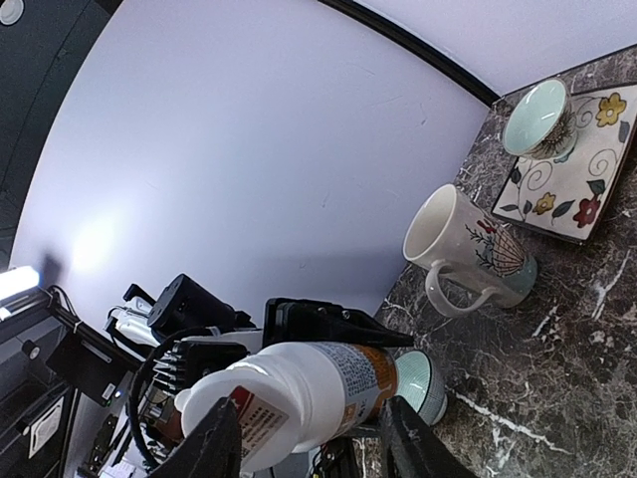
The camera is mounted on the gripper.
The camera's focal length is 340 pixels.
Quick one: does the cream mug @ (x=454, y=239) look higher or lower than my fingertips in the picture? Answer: Higher.
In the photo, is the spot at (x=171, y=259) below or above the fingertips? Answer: Above.
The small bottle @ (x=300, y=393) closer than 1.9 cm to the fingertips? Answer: No.
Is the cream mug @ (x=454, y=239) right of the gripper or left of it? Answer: Right.
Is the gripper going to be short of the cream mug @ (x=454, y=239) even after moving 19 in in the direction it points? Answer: No.
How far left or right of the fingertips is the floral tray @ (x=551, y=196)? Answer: Right: 29.0 cm.
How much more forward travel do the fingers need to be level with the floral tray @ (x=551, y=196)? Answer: 26.6 cm.
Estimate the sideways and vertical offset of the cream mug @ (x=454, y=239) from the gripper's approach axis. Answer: Right: 13.4 cm, then down: 4.1 cm.
